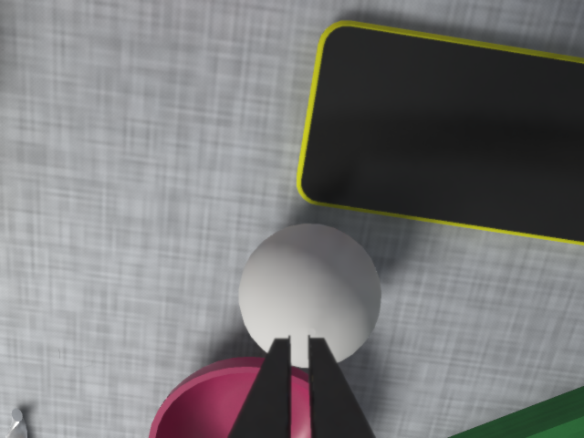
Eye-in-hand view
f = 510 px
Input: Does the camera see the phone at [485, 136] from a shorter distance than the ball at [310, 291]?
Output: No
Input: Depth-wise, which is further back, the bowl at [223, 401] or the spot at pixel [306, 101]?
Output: bowl at [223, 401]
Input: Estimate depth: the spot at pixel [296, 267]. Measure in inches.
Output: 7.2
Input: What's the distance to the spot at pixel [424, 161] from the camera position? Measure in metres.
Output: 0.209
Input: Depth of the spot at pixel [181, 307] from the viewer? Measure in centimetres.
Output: 24.1
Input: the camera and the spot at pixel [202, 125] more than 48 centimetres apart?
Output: No
